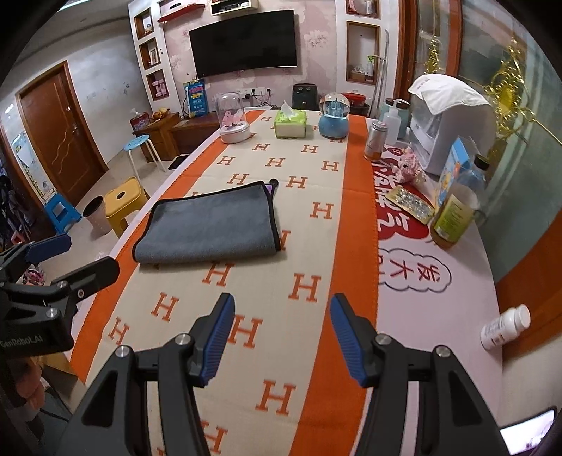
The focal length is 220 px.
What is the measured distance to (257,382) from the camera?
9.17 inches

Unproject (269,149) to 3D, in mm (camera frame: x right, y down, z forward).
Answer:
(-35, -238, 625)

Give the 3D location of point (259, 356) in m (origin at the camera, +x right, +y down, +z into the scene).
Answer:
(-0.030, 0.177, 0.259)

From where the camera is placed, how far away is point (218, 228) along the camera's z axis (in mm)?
404

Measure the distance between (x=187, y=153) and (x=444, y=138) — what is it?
8.232 feet

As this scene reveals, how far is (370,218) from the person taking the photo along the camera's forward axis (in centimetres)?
41.4

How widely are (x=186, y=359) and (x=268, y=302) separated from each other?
26.1 cm

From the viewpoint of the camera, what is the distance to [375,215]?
0.418 m

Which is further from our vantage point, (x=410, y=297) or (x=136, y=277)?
(x=136, y=277)

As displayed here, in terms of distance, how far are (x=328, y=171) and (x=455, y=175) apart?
312 mm

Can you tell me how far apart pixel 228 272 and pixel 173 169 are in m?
2.175

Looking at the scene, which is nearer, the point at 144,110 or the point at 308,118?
the point at 308,118

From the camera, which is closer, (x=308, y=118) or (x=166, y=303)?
(x=166, y=303)

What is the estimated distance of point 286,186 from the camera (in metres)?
0.497

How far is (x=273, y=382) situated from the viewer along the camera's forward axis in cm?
23.2

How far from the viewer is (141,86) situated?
2.605 m

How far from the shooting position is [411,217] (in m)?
0.412
